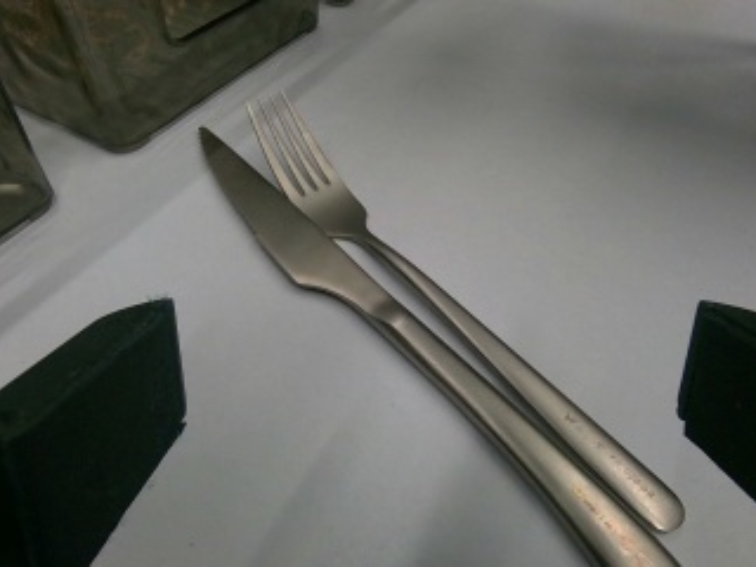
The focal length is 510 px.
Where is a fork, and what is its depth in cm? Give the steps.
Location: (313, 187)
Edges: (249, 108), (662, 530)
Span in the image = √((662 − 249)² + (530 − 108)²) = 590 px
Physical span ≈ 22.2 cm
Distance = focal length × physical span ÷ span in the image = 510 × 22.2 ÷ 590 = 19.2 cm
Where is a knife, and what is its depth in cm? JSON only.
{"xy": [313, 261], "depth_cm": 17.8}
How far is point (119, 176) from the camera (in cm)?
20.0
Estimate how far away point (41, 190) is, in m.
0.18
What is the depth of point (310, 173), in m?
0.21
